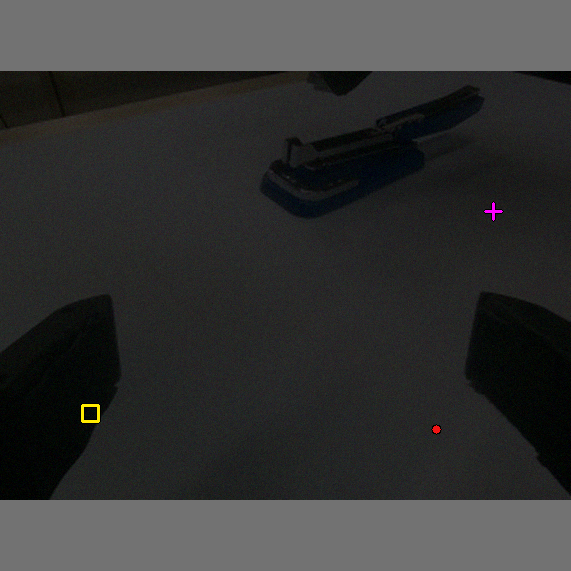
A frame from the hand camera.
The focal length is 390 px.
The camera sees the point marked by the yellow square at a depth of 3.0 in.
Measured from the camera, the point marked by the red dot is 6.3 in away.
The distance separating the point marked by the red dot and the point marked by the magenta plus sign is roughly 7.3 in.
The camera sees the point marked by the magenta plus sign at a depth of 11.1 in.
